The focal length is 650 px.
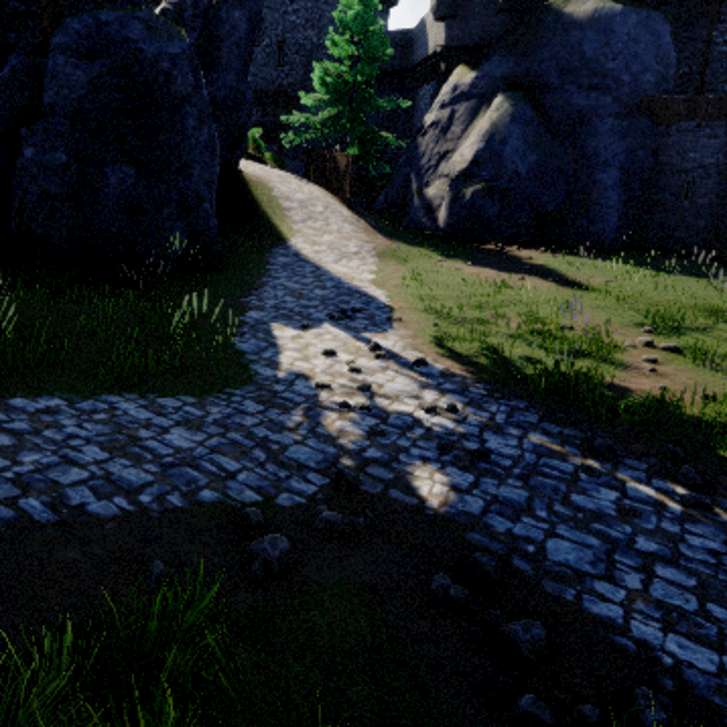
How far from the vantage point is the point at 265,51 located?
43.4 m

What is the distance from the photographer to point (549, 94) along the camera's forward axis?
26.6m

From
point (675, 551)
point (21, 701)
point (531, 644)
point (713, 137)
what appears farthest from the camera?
point (713, 137)

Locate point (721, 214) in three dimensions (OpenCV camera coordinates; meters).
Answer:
(13.10, -5.76, 25.99)

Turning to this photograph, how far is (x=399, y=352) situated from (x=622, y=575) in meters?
5.89

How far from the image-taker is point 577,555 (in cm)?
659

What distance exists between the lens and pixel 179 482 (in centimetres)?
612

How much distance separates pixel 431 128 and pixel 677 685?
88.4 feet

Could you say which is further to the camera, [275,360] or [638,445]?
[275,360]

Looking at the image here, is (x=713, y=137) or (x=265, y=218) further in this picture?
(x=713, y=137)

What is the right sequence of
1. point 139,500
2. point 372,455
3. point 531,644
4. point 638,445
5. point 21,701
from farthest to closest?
point 638,445 → point 372,455 → point 139,500 → point 531,644 → point 21,701

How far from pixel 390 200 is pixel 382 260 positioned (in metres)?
13.4

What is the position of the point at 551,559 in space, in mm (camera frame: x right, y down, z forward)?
(1598, 1677, 6466)

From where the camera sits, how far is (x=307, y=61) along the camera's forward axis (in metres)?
42.3

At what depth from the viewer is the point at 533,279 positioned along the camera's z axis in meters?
19.4

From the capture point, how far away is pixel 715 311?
672 inches

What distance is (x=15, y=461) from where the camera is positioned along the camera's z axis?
5.57m

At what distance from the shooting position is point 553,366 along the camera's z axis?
11.9 m

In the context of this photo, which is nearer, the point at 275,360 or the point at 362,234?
the point at 275,360

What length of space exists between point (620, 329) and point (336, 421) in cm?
852

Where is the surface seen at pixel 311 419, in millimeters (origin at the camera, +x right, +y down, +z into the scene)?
(-718, 685, 8624)

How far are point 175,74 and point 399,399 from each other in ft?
31.4

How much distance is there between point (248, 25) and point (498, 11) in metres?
13.8
